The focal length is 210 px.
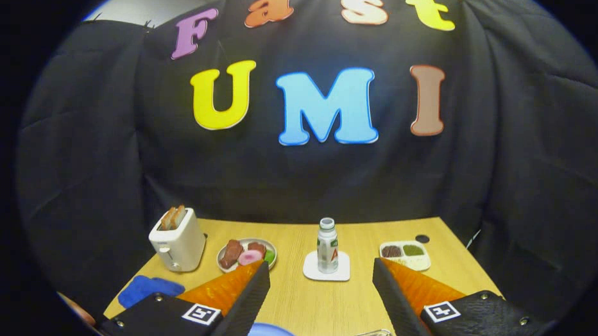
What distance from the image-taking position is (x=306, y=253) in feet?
2.017

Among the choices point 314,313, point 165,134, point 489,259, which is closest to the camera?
point 314,313

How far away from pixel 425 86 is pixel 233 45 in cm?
76.6

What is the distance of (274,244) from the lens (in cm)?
67.5

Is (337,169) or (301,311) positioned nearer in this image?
(301,311)

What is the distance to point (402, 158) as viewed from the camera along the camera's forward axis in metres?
0.692

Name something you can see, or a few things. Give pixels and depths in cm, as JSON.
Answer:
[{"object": "table", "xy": [324, 313], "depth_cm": 36.9}]

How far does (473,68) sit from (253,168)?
101.6 cm

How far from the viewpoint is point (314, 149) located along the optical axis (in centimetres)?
74.7

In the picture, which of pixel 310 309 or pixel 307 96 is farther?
pixel 307 96

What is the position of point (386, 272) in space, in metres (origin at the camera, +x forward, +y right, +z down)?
(0.106, 0.052, 0.074)

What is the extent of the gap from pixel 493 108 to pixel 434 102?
0.302 meters

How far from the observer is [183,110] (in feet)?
2.661

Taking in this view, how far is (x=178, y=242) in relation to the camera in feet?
1.614

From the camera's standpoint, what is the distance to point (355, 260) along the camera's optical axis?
1.822 feet

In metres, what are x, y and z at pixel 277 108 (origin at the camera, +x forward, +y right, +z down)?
(0.732, -0.081, -0.249)

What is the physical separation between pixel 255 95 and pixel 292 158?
0.307m

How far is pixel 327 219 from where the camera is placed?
0.507m
